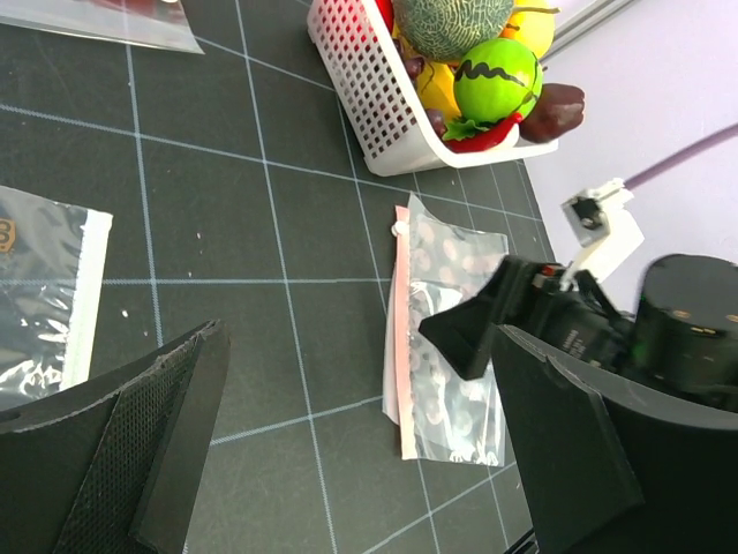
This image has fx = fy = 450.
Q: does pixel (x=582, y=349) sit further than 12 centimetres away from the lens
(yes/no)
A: Yes
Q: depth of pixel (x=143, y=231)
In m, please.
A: Roughly 0.296 metres
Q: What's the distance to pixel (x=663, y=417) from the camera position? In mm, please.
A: Roughly 67 millimetres
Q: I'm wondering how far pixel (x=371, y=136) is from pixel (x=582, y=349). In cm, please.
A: Roughly 28.2 centimetres
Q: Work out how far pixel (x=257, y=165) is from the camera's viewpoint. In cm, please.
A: Roughly 38.0 centimetres
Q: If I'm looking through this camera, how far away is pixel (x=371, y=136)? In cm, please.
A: Roughly 45.4 centimetres
